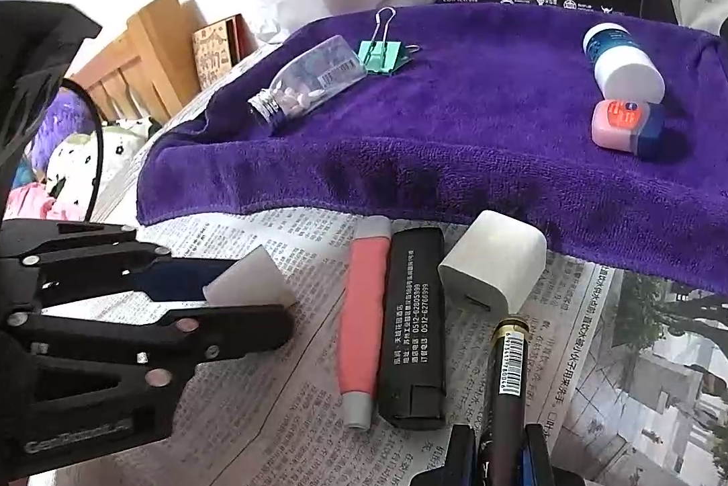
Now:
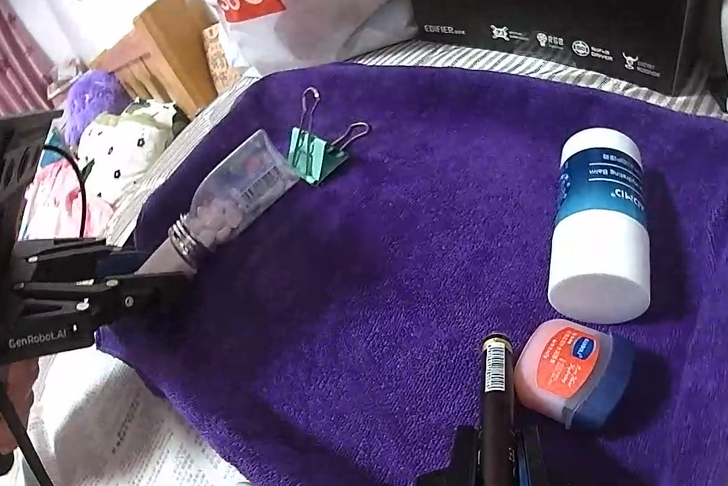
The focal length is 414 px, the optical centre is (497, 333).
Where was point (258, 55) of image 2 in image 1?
[294, 16]
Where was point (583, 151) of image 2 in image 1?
[602, 30]
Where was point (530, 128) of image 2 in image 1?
[552, 38]
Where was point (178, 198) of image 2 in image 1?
[248, 93]
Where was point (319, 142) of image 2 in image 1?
[393, 43]
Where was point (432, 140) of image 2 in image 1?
[478, 50]
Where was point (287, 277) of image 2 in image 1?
[381, 117]
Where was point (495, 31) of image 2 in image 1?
out of view
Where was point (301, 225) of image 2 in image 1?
[384, 93]
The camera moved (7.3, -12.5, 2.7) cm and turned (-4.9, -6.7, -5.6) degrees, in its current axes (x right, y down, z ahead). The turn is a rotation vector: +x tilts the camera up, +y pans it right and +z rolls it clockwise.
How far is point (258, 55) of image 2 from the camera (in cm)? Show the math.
In image 1: (294, 16)
Lens distortion: too large to triangulate
Depth by eye ≈ 26.5 cm
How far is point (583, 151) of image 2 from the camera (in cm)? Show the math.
In image 1: (602, 30)
Lens distortion: too large to triangulate
Depth by eye ≈ 14.9 cm
